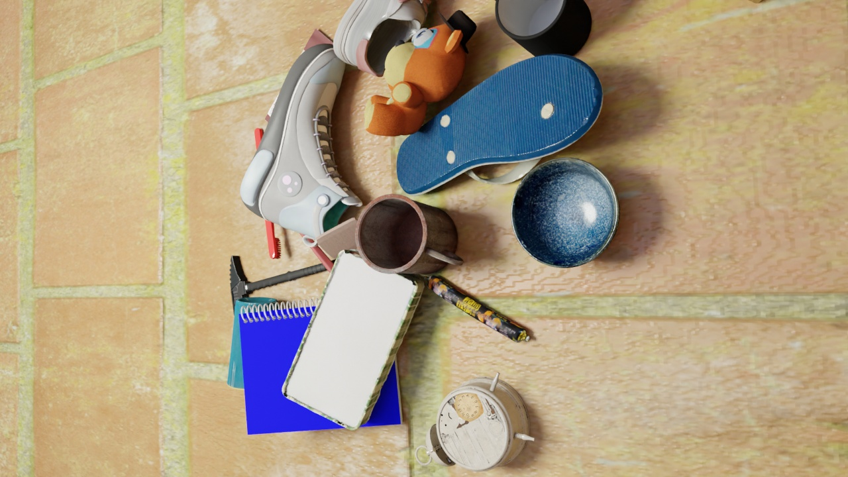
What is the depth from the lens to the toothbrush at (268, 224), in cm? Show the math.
Edges: (258, 127), (276, 258)
Physical span across the line of sight ~ 19.9 cm
Span in the image = sqrt((276 - 258)**2 + (258 - 127)**2) = 132 px
Focal length ~ 610 px
Depth = focal length * physical span / span in the image = 610 * 19.9 / 132 = 92.0 cm
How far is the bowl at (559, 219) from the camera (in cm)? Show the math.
Edges: (565, 157), (565, 268)
Physical span across the line of sight ~ 11.8 cm
Span in the image = 268 - 157 = 111 px
Depth = focal length * physical span / span in the image = 610 * 11.8 / 111 = 64.8 cm
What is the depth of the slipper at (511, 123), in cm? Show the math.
Edges: (405, 192), (593, 70)
Physical span across the line of sight ~ 26.0 cm
Span in the image = sqrt((593 - 405)**2 + (192 - 70)**2) = 224 px
Depth = focal length * physical span / span in the image = 610 * 26.0 / 224 = 70.8 cm
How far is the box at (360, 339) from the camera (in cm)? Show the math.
Edges: (384, 272), (323, 417)
Physical span across the line of sight ~ 19.8 cm
Span in the image = sqrt((384 - 323)**2 + (417 - 272)**2) = 157 px
Depth = focal length * physical span / span in the image = 610 * 19.8 / 157 = 76.9 cm
